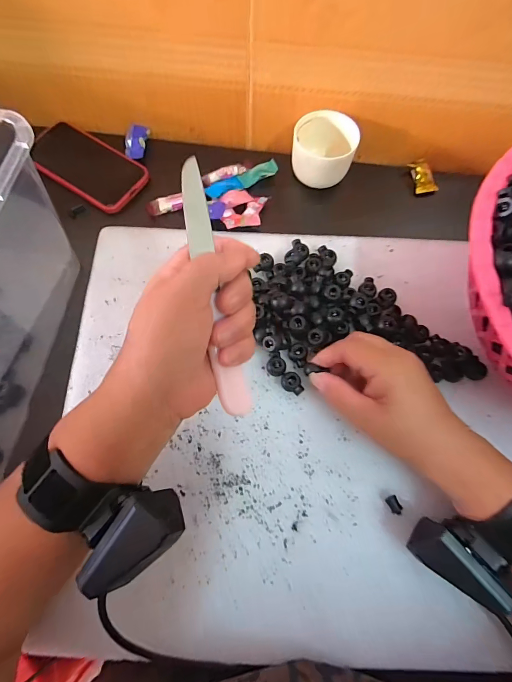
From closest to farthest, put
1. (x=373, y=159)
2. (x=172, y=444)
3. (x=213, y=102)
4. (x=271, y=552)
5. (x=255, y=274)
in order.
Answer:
(x=271, y=552) → (x=172, y=444) → (x=255, y=274) → (x=213, y=102) → (x=373, y=159)

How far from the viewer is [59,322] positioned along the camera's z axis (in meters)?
0.35

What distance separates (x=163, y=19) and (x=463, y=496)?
471 mm

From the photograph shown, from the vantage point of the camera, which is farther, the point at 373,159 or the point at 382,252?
the point at 373,159

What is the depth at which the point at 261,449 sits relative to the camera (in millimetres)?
308

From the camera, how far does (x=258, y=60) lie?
36.4cm

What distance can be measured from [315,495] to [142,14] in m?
0.45

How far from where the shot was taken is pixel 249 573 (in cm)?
27.5

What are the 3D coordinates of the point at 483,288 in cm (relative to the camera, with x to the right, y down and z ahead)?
(15.9, -3.6, 25.6)

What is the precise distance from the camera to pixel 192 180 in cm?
23.2

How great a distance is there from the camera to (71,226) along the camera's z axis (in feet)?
1.28

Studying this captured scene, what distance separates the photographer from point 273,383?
32.8cm

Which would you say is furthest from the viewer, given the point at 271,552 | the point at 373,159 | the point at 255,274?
the point at 373,159

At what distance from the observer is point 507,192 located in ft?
0.90

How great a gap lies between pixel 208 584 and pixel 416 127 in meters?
0.51

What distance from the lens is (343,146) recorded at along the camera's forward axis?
426 mm

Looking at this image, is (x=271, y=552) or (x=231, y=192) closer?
(x=271, y=552)

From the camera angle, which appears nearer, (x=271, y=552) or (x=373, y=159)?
(x=271, y=552)

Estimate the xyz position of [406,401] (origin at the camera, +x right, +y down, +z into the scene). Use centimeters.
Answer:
(10.8, 4.4, 25.7)

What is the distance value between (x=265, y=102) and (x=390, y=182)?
16.6 cm

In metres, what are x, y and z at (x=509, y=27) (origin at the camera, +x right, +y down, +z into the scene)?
(0.221, -0.273, 0.329)

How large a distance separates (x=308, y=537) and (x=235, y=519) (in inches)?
2.40

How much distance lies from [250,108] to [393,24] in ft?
0.49
